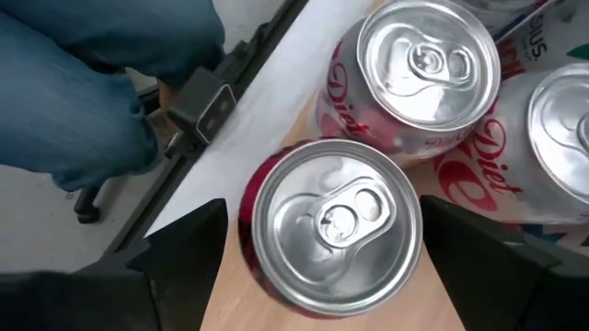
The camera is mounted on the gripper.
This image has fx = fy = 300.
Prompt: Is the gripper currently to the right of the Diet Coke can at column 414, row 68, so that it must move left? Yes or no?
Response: no

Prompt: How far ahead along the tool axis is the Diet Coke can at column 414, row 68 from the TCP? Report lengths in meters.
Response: 0.020 m

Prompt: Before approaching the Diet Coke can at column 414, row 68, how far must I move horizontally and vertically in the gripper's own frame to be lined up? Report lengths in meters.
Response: right: 0.034 m, up: 0.051 m

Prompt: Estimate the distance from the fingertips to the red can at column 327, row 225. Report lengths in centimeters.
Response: 1.9 cm

